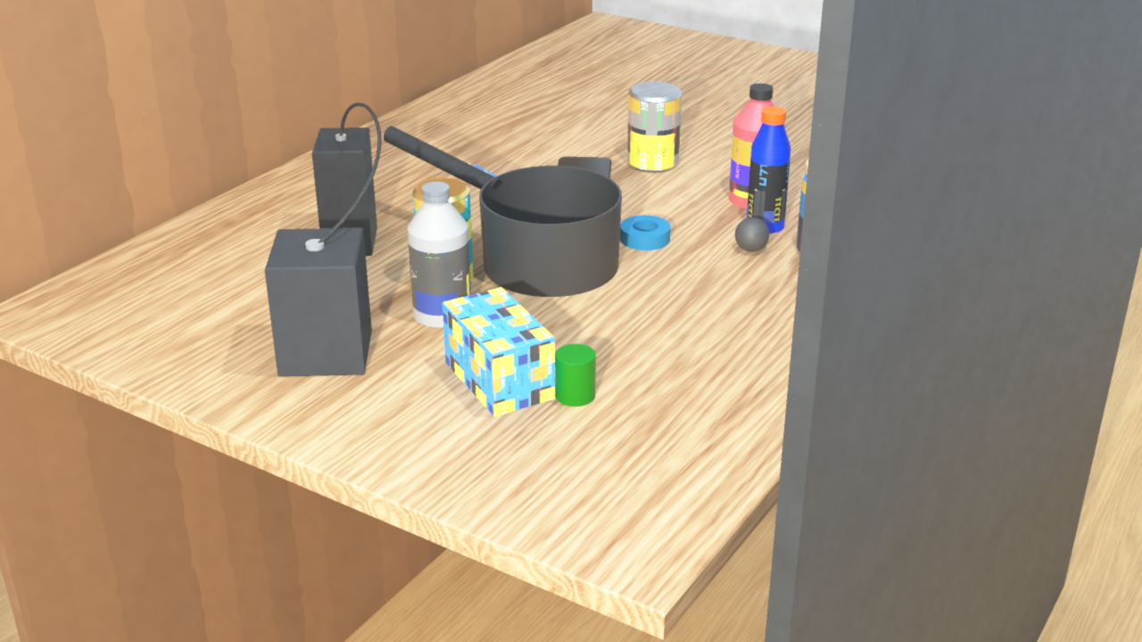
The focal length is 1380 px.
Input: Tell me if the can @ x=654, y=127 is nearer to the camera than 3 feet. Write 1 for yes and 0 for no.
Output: 0
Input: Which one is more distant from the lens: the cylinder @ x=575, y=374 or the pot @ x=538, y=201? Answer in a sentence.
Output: Comparing the cylinder @ x=575, y=374 with the pot @ x=538, y=201, the object at greater depth is the pot.
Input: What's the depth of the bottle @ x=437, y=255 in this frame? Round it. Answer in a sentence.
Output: From the viewpoint of this photo, the bottle @ x=437, y=255 is 5 feet away.
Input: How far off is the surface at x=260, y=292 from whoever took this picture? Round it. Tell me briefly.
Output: The surface at x=260, y=292 sits 5 feet from the camera.
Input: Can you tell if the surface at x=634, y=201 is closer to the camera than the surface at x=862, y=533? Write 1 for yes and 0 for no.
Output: 0
